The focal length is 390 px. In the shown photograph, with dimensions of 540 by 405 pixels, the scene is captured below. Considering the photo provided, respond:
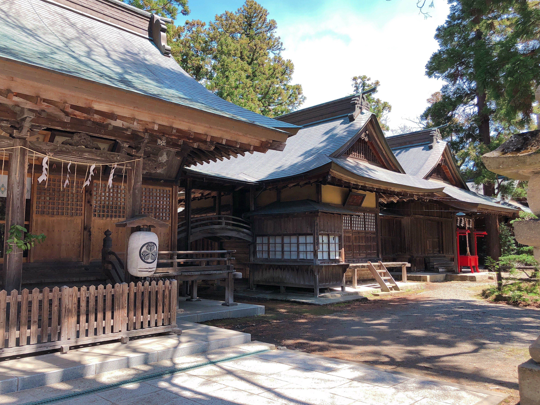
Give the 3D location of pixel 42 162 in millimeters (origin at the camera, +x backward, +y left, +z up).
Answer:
(-8232, 4787, 844)

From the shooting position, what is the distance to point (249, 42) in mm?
32223

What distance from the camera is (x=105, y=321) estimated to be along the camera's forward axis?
233 inches

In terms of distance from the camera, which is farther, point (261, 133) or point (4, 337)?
point (261, 133)

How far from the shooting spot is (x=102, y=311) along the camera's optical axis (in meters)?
5.78

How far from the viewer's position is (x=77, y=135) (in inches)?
278

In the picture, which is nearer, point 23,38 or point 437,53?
point 23,38

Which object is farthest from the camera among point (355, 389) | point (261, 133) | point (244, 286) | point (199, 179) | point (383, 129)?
point (383, 129)

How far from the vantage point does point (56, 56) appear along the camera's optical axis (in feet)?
19.8

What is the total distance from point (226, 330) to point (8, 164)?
5594mm

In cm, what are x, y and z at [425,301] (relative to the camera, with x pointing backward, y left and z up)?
(-1278, -504, -322)

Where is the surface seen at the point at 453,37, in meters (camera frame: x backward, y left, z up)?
(-11.81, -5.50, 4.94)

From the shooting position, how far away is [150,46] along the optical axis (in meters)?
10.3

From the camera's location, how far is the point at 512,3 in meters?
8.98

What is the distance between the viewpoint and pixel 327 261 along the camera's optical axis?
43.8ft

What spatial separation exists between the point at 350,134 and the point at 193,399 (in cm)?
1293

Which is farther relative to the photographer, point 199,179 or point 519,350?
point 199,179

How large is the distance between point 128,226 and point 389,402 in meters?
4.99

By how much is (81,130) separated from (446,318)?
924cm

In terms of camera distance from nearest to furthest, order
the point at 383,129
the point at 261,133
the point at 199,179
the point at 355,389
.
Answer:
1. the point at 355,389
2. the point at 261,133
3. the point at 199,179
4. the point at 383,129

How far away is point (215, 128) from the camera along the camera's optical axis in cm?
707

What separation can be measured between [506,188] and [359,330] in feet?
71.9

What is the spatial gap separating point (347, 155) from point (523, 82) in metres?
7.21
